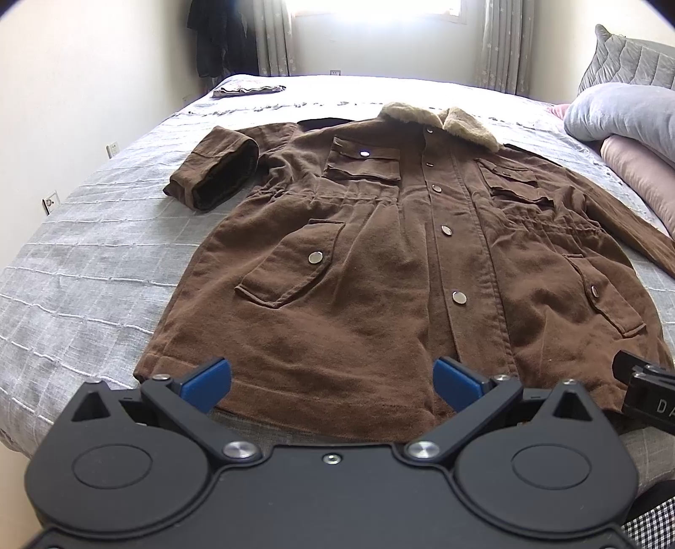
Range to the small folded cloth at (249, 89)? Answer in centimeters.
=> 108.6 cm
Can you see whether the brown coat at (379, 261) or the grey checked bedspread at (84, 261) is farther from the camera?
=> The grey checked bedspread
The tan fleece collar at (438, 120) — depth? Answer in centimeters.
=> 54.8 cm
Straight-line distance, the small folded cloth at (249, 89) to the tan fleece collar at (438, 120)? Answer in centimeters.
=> 90.5 cm
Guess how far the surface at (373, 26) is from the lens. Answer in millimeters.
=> 1822 mm
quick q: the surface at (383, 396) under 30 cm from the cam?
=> Yep
